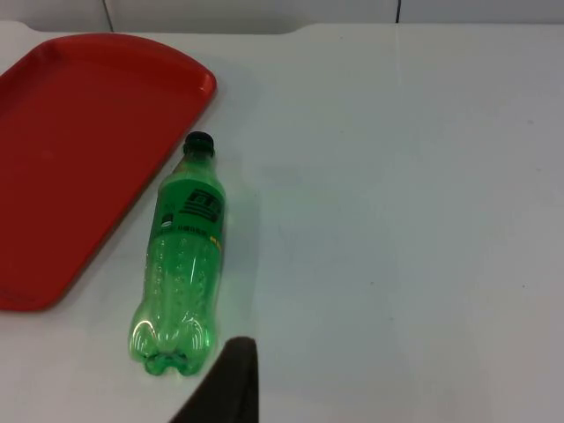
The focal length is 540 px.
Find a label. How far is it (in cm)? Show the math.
Position in the image: (189, 204)
Endpoints: (156, 208), (222, 217)
Size in pixels = √((222 − 156)² + (217 − 208)²) = 67 px
Real size ≈ 5.6 cm
Distance from the camera = focal length × real size ÷ size in pixels = 540 × 5.6 ÷ 67 = 45.1 cm
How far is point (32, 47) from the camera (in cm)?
71.9
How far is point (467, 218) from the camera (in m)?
0.505
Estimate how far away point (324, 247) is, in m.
0.489
